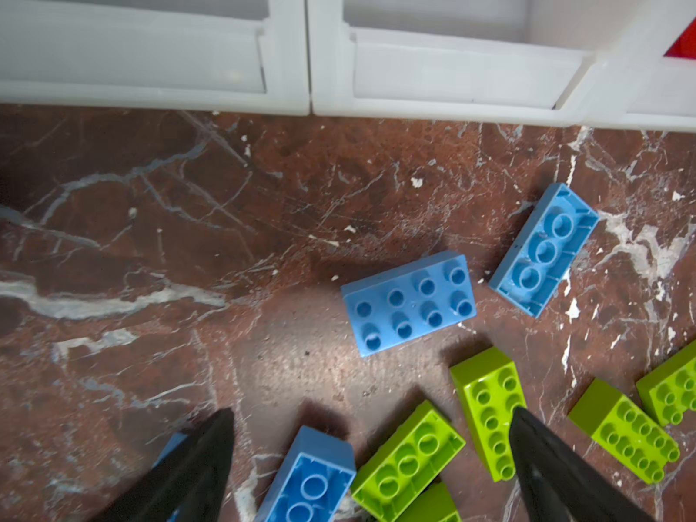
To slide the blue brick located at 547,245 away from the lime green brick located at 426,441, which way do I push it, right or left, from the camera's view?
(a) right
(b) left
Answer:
(a) right
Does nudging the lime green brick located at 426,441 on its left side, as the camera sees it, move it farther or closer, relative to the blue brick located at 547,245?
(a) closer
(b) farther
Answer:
(a) closer
